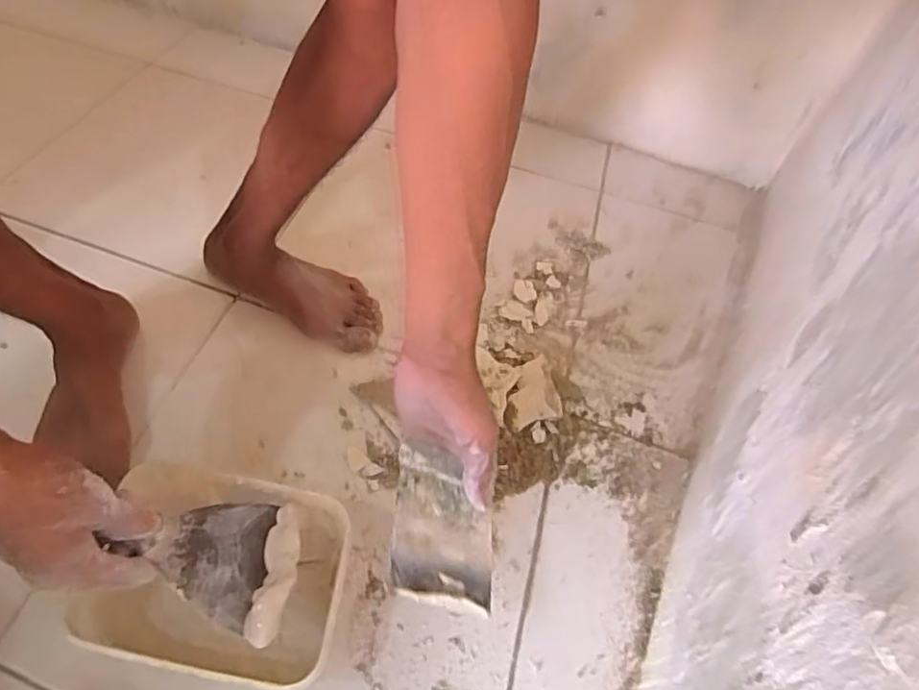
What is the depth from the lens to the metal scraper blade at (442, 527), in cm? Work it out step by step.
Edges: (445, 449), (436, 603)
Real size across the view: about 10.9 cm
Size in pixels = sqrt((445 - 436)^2 + (603 - 449)^2) = 154 px
Focal length: about 590 px
Distance from the camera = focal length * real size / size in pixels = 590 * 10.9 / 154 = 41.8 cm
